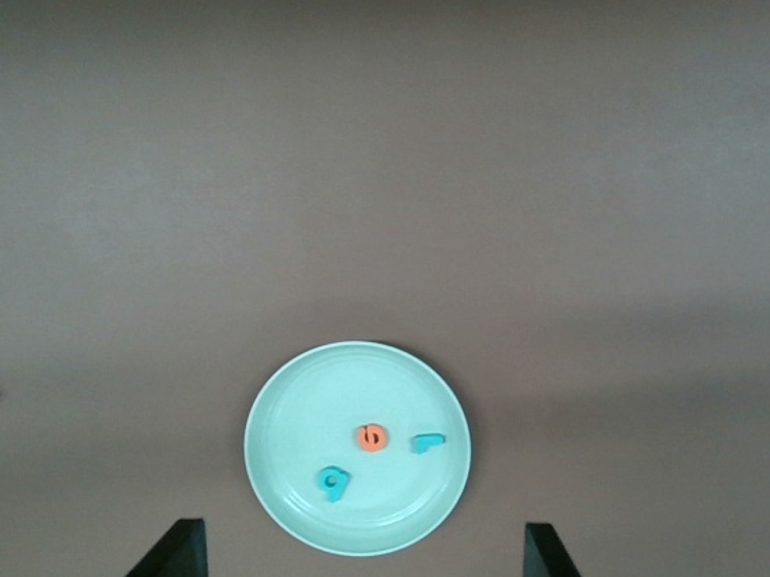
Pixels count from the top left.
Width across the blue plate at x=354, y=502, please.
around 19.8 cm

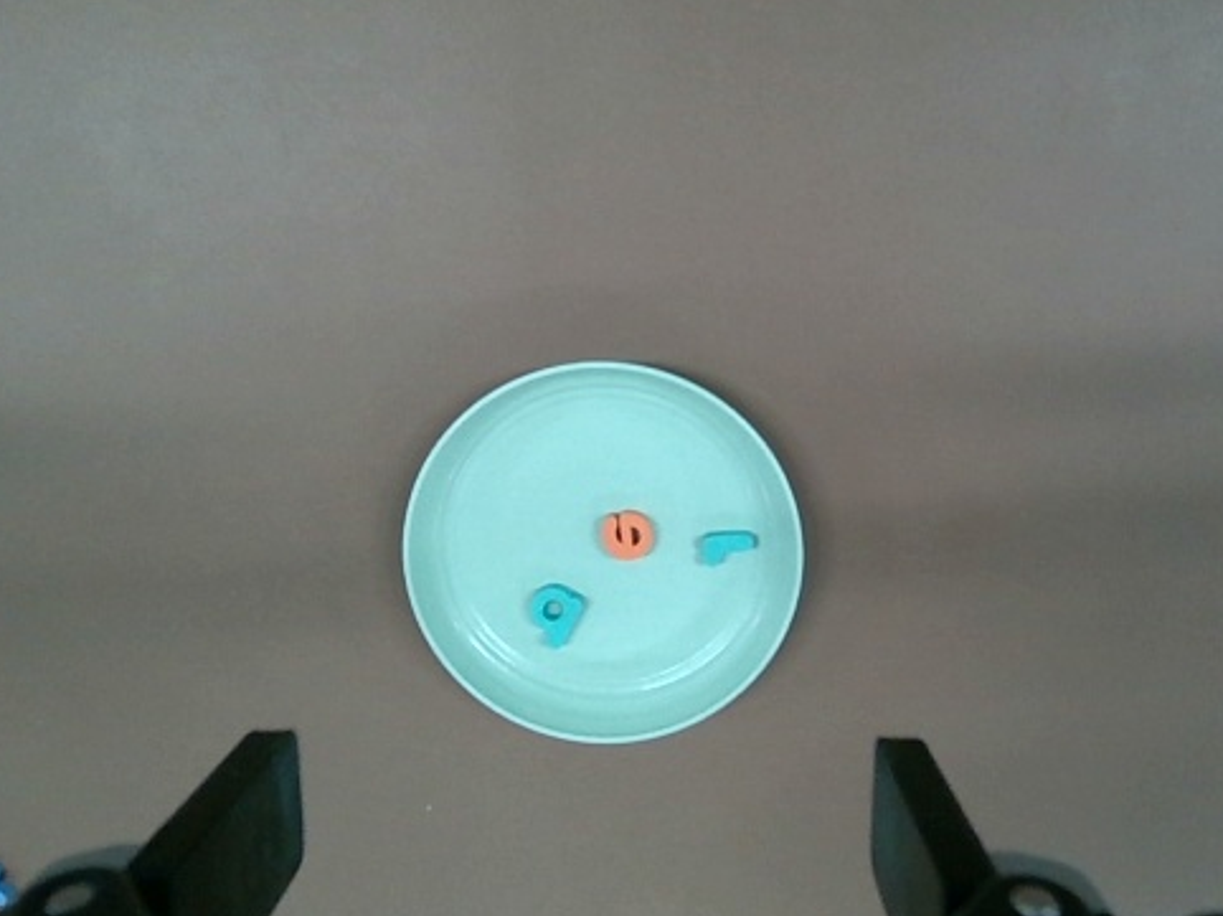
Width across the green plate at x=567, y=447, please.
around 19.8 cm

